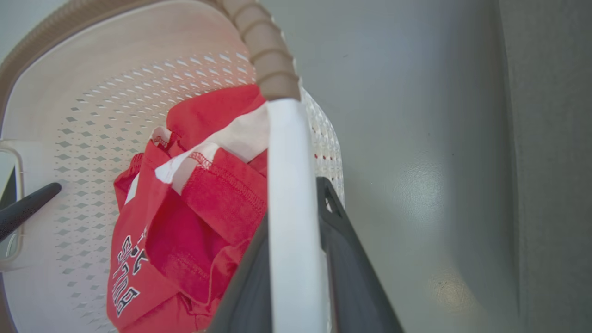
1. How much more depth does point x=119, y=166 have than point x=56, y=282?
about 52 mm
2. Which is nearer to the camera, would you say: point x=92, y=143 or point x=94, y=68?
point x=94, y=68
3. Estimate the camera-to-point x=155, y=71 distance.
about 180 mm
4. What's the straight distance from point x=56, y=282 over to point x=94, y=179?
about 101 mm
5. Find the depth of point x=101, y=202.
about 233 mm
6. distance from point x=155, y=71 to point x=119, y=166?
about 130 mm
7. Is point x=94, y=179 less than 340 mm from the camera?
yes
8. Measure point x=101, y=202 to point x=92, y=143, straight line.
about 63 mm
